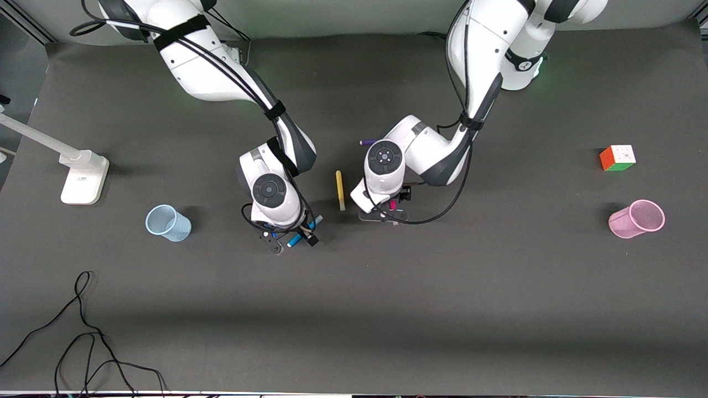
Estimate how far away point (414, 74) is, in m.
1.258
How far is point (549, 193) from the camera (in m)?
1.090
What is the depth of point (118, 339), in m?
0.998
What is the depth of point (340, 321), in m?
0.993
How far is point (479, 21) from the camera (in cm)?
62.3
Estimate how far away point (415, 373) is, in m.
0.939
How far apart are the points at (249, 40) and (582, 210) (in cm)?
126.7
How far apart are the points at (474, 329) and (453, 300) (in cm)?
9.1
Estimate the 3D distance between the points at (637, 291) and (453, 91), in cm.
79.6
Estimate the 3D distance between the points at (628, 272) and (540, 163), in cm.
38.5
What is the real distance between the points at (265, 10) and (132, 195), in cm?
76.5
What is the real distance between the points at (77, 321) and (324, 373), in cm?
71.9
